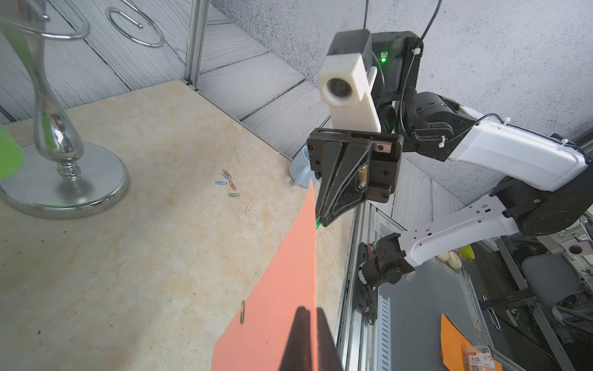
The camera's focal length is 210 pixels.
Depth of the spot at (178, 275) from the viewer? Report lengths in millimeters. 353 mm
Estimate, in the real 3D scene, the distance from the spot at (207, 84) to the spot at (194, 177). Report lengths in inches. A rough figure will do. 16 in
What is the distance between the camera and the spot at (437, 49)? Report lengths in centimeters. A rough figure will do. 52 cm
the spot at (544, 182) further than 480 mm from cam no
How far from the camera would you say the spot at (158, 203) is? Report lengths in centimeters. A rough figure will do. 41 cm
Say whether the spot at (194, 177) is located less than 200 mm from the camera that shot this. no
